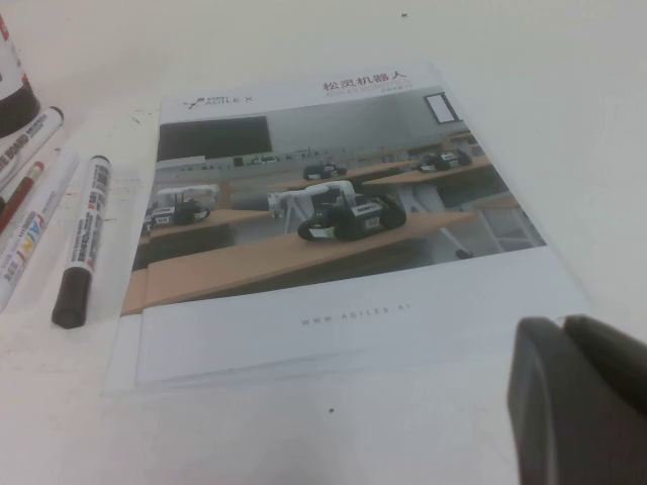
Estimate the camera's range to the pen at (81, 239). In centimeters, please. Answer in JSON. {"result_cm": 36.3}
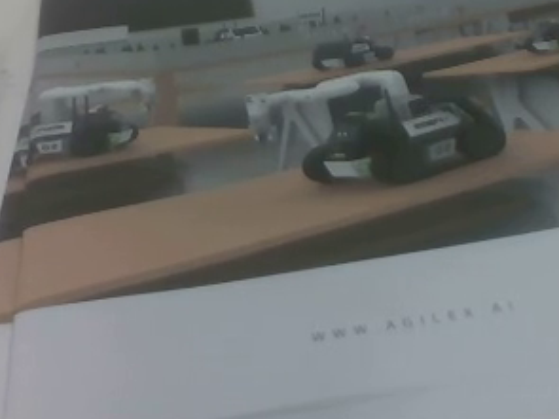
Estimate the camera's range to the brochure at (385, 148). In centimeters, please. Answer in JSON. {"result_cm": 36.0}
